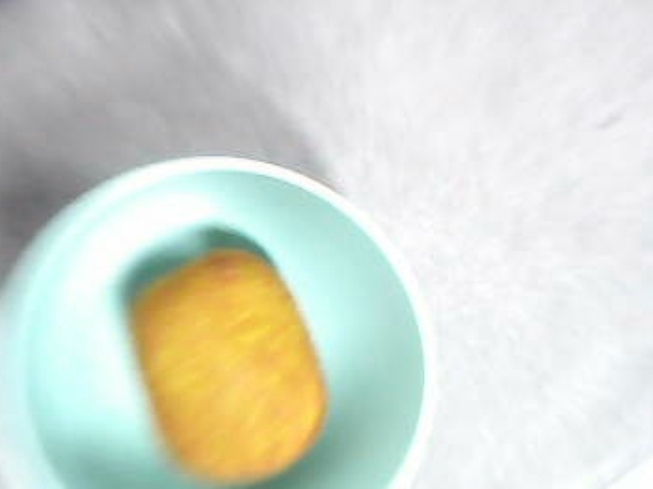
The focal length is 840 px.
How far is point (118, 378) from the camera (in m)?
0.29
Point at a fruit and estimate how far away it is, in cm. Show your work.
Position in the image: (226, 354)
Opposite edges: (193, 261), (265, 476)
Size in pixels = √((265 - 193)² + (476 - 261)²) = 227 px
Real size ≈ 6.9 cm
Distance = focal length · real size / size in pixels = 840 · 6.9 / 227 = 25.5 cm
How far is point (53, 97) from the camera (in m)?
0.28
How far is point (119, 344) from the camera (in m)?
0.29
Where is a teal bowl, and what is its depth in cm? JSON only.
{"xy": [86, 463], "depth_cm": 26.8}
